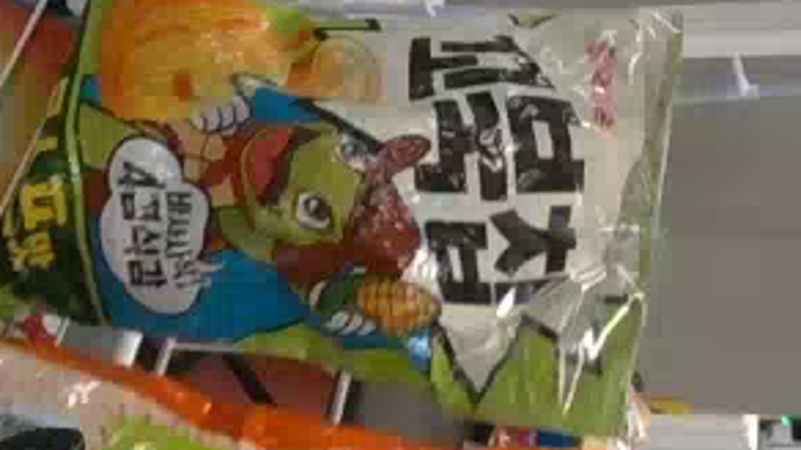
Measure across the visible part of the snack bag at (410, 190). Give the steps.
Actual size ≈ 19.6 cm
Endpoints: (46, 130), (652, 230)
Apparent size = √((652 - 46)² + (230 - 130)²) = 614 px
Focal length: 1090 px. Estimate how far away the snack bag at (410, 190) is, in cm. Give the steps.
Depth = focal length · actual size / apparent size = 1090 · 19.6 / 614 = 34.8 cm
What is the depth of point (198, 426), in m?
0.291
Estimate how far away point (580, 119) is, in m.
0.364
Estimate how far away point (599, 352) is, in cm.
33.9
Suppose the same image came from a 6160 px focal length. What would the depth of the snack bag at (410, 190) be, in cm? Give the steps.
Depth = focal length · actual size / apparent size = 6160 · 19.6 / 614 = 196.6 cm
